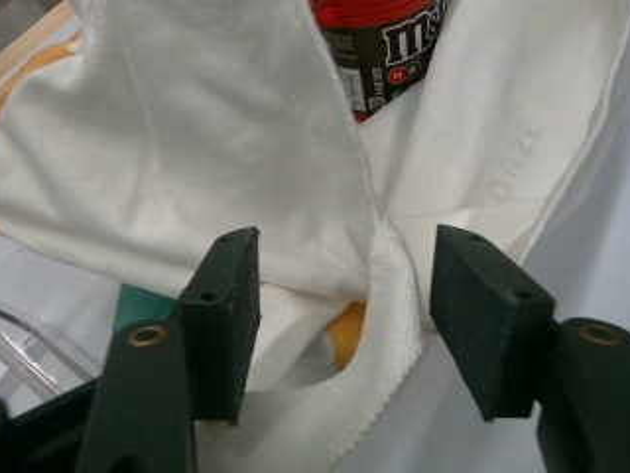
<question>Of pixel <369, 140> and pixel <510, 379>, which one is farther from the camera?</question>
<answer>pixel <369, 140></answer>
<question>Need to know if pixel <526, 81> is further from the camera than pixel <438, 446>. True or false?</question>
<answer>true</answer>
<question>From pixel <613, 318>, how far is pixel <369, 140>, in cm?</question>
<answer>11.7</answer>
